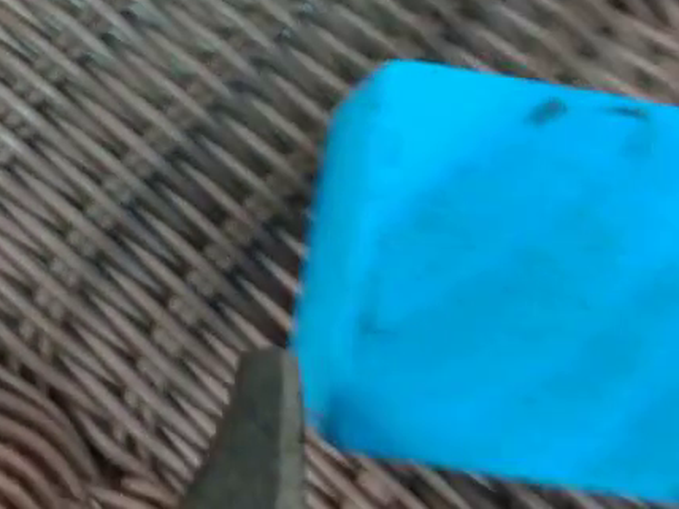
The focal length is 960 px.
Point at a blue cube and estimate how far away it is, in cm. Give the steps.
Pixel: (513, 306)
Edges: (497, 474), (559, 86)
Size in pixels = sqrt((559 - 497)**2 + (474 - 86)**2) = 393 px
Actual size ~ 4.7 cm
Depth = focal length * actual size / size in pixels = 960 * 4.7 / 393 = 11.5 cm
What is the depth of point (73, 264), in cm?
16.2
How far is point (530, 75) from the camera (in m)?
0.171
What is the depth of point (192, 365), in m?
0.162
